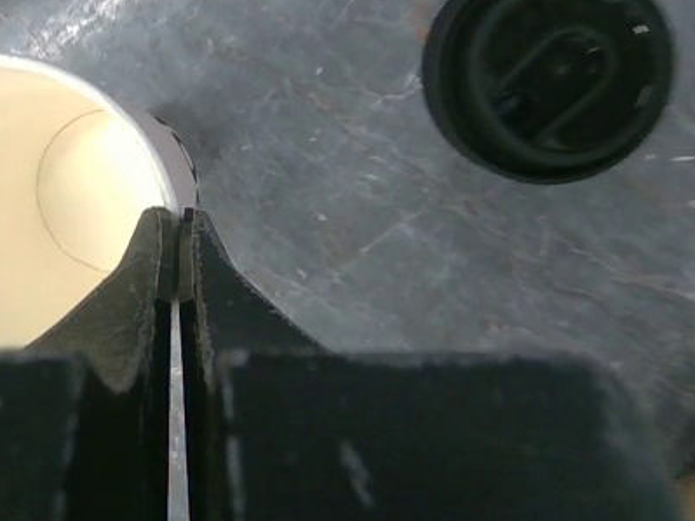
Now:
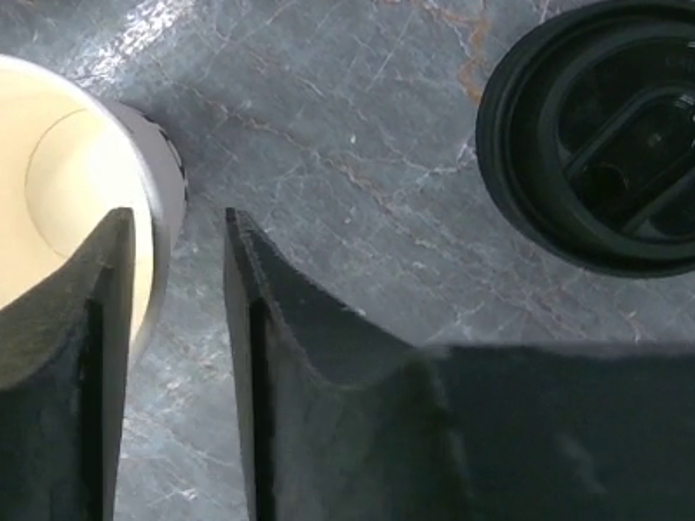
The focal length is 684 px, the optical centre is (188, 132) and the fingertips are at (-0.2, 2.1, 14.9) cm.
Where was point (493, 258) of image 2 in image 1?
[433, 171]
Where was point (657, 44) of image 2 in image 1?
out of view
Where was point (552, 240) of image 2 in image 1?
[480, 154]
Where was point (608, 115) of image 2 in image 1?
[524, 50]
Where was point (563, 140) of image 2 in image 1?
[489, 70]
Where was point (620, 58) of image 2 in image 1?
[534, 3]
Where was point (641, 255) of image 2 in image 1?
[549, 164]
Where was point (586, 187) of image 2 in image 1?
[505, 109]
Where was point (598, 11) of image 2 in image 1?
out of view
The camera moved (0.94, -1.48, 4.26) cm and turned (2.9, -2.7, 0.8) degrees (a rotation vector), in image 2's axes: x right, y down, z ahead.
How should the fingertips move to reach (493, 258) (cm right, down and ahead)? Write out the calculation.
In image 1: (433, 171)
Lens distortion: small
Without the rotation = (433, 171) rotated by (-2.9, 2.7, -0.8) degrees = (472, 203)
Shift in y = 203 − 258 = -55 px
Pixels from centre = 203 − 132 = 71 px
Depth = (focal length × move down − pixels from centre × move ahead) / shift = (684 × (-1.48) − 71 × 4.26) / (-55) = (-1012.32 − 302.46) / (-55) = -1314.78 / (-55) = 23.9 cm
Right of the camera = (x − centre x) × depth / focal length = (493 − 188) × 23.9 / 684 = 10.7 cm
Down from the camera = (y − centre y) × depth / focal length = (258 − 132) × 23.9 / 684 = 4.4 cm
Offset = (right, down, depth) − fingertips = (10.7, 4.4, 23.9) − (-0.2, 2.1, 14.9) = (10.9, 2.3, 9.0) cm
If I closed now, would that point be between the fingertips? no
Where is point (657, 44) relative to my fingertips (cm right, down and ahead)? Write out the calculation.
In image 1: out of view, so can't triangulate
Depth ≈ 19.8 cm
Right of the camera ≈ 13.8 cm
Down from the camera ≈ -2.6 cm
Offset = (right, down, depth) − fingertips = (13.8, -2.6, 19.8) − (-0.2, 2.1, 14.9) = (14.0, -4.7, 4.9) cm
If I closed now, would that point be between the fingertips? no
